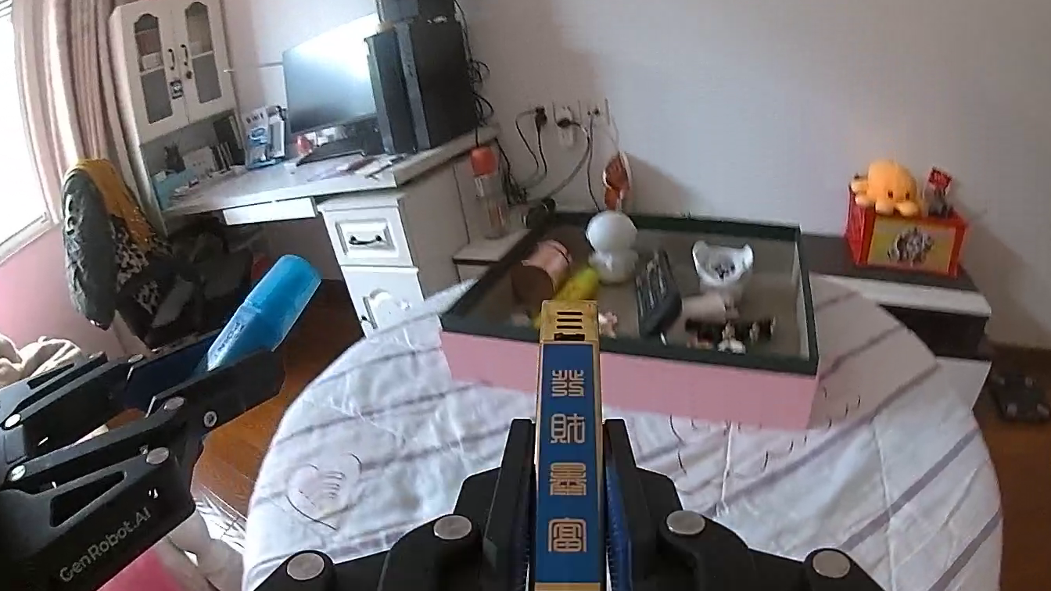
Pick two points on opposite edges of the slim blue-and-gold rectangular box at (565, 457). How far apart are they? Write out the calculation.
Actual span ≈ 1.4 cm
Opposite edges: (536, 457), (603, 457)
Span in the image = 603 - 536 = 67 px
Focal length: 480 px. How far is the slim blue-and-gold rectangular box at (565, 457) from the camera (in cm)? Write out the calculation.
Depth = focal length × actual span / span in the image = 480 × 1.4 / 67 = 10.0 cm
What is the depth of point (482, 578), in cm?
6.6
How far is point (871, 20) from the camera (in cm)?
92.4
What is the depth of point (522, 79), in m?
1.371
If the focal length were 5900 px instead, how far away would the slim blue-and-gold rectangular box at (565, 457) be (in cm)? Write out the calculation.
Depth = focal length × actual span / span in the image = 5900 × 1.4 / 67 = 123.3 cm
